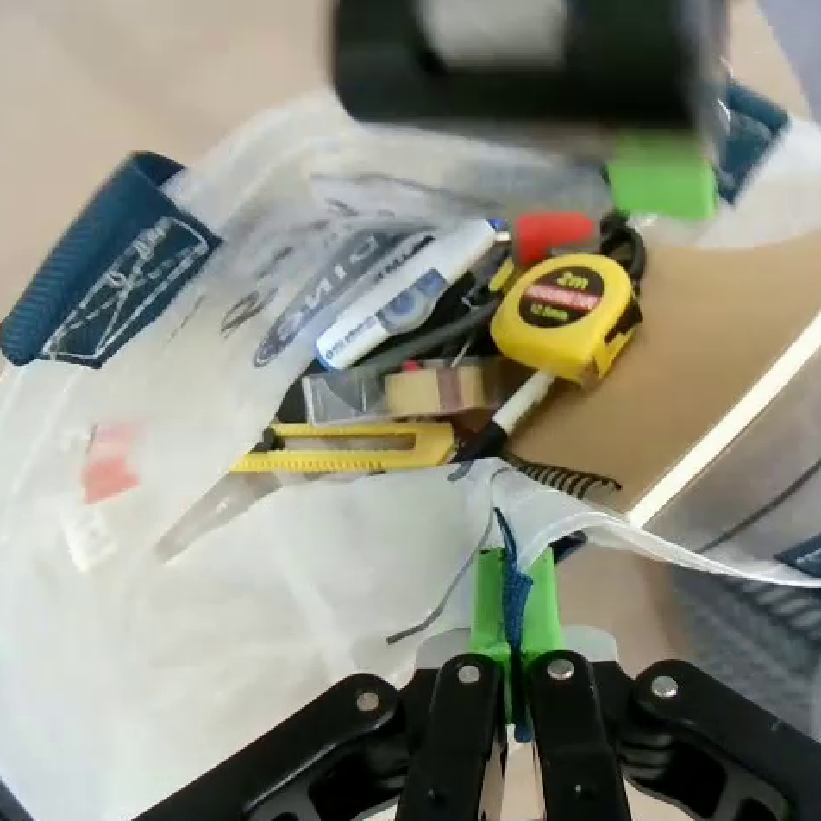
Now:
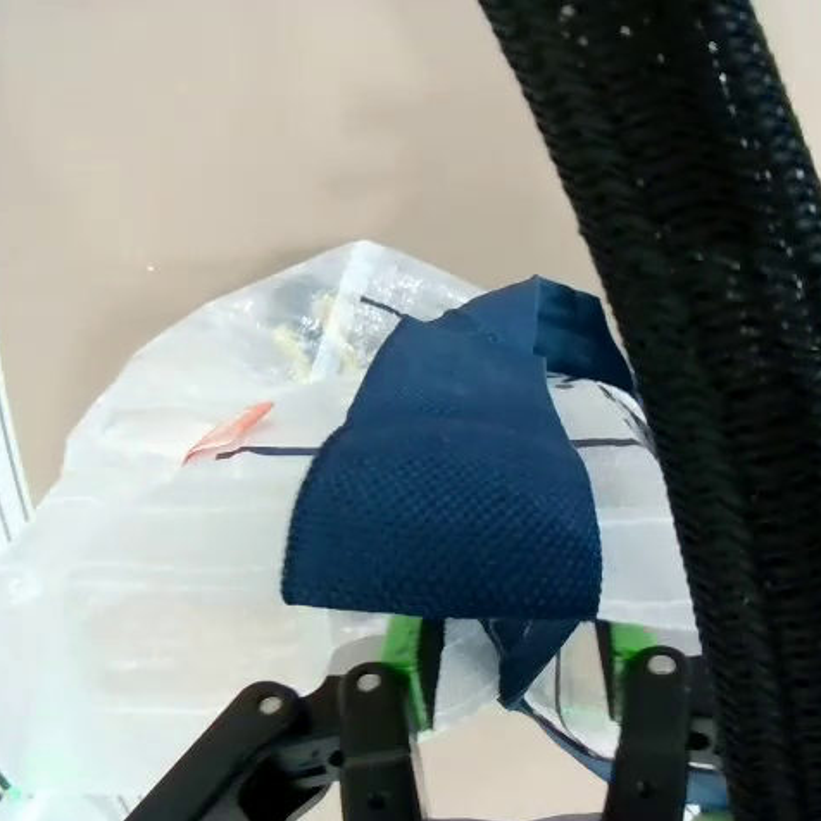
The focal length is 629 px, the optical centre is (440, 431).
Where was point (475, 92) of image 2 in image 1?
[286, 43]
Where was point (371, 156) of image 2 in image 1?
[220, 124]
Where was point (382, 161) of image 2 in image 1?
[230, 124]
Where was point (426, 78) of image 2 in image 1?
[244, 49]
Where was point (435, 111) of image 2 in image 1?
[259, 70]
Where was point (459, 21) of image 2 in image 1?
out of view
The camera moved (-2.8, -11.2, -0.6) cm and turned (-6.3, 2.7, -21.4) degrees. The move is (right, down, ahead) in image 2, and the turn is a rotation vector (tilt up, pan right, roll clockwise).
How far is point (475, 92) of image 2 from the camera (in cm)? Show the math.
In image 1: (286, 43)
Lens distortion: too large to triangulate
Depth by eye: about 30.1 cm
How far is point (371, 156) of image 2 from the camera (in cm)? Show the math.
In image 1: (220, 124)
Lens distortion: too large to triangulate
Depth by eye: about 30.8 cm
